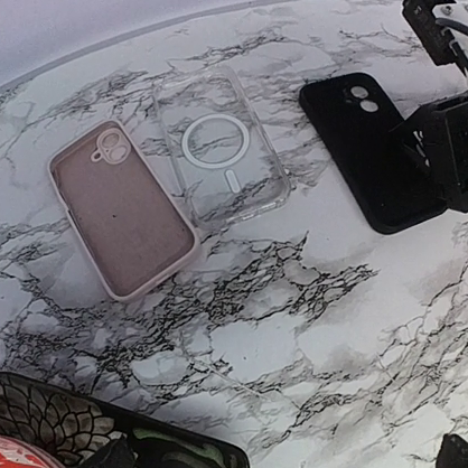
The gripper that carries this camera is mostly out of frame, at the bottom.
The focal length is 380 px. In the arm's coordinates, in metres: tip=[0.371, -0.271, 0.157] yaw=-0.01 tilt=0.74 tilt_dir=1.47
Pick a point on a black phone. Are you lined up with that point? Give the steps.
Black phone: at (349, 109)
Spot straight below the gripper: (268, 417)
Gap right in the image ≈ 0.072 m
Gap up in the image ≈ 0.244 m
Image right, in the arm's axes = (cos(yaw), sin(yaw)) = (cos(-0.01), sin(-0.01)) = (1.000, -0.010)
Image up, in the arm's axes = (-sin(yaw), cos(yaw)) = (0.010, 1.000)
Move = gap right × image right + gap up × image up = 0.072 × (1.000, -0.010) + 0.244 × (0.010, 1.000) = (0.074, 0.243) m
Goal = tip + move = (0.371, -0.271) + (0.074, 0.243) = (0.445, -0.028) m
Distance to move = √(0.074² + 0.243²) = 0.254 m
Lined up (within 0.02 m)? 0.254 ≥ 0.02, so no
